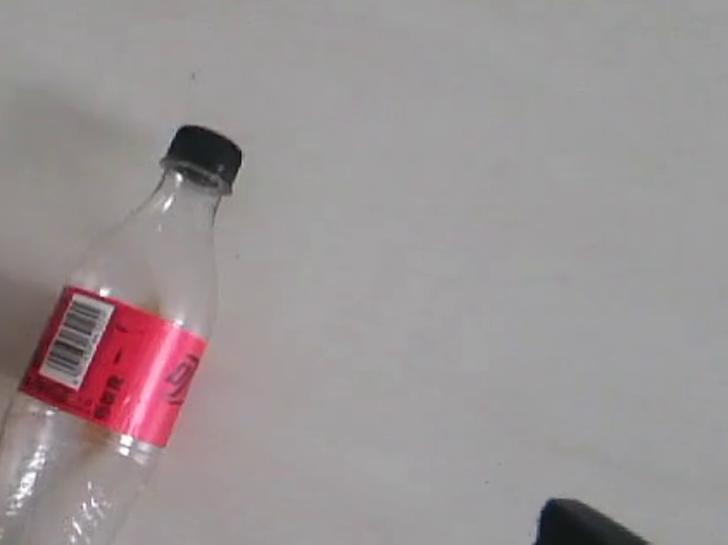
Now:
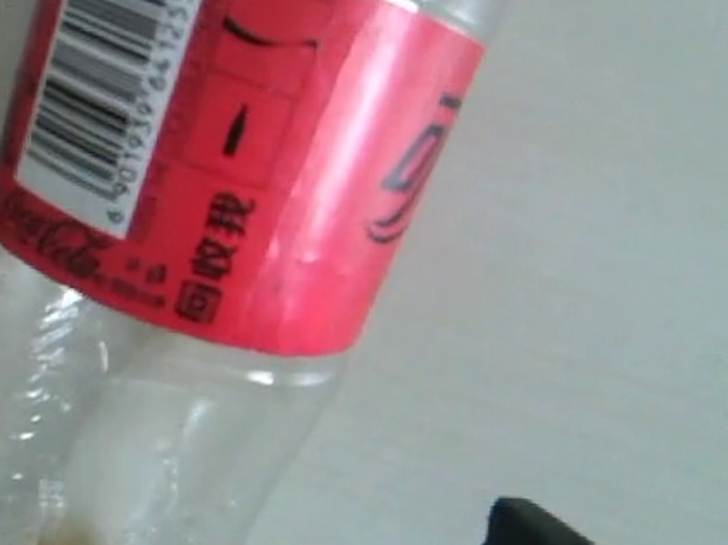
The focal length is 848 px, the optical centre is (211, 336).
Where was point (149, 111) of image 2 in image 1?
[91, 349]
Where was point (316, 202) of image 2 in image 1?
[145, 383]
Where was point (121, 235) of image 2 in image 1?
[77, 388]
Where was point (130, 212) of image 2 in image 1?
[81, 381]
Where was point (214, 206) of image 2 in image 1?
[109, 379]
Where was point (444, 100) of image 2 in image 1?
[189, 356]
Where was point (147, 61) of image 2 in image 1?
[91, 334]
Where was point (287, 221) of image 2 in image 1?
[134, 388]
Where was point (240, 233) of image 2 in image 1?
[117, 389]
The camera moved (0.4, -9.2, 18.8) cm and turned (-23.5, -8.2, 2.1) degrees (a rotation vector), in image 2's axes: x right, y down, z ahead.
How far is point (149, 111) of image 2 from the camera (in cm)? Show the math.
Match in image 1: (91, 349)
Lens distortion: small
With the camera's turn undone = (91, 349) rotated by (23.5, 8.2, -2.1) degrees = (204, -13)
Shift in y = -13 - 111 = -124 px
Pixels from centre = -13 - 336 = -349 px
Depth = (focal length × move down - pixels from centre × move ahead) / shift = (848 × (-9.2) - (-349) × 18.8) / (-124) = (-7801.6 - (-6561.2)) / (-124) = -1240.4 / (-124) = 10.0 cm
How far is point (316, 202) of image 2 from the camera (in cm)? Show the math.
Match in image 1: (145, 383)
Lens distortion: small
With the camera's turn undone = (145, 383) rotated by (23.5, 8.2, -2.1) degrees = (263, 22)
Shift in y = 22 - 202 = -180 px
Pixels from centre = 22 - 336 = -314 px
Depth = (focal length × move down - pixels from centre × move ahead) / shift = (848 × (-9.2) - (-314) × 18.8) / (-180) = (-7801.6 - (-5903.2)) / (-180) = -1898.4 / (-180) = 10.5 cm
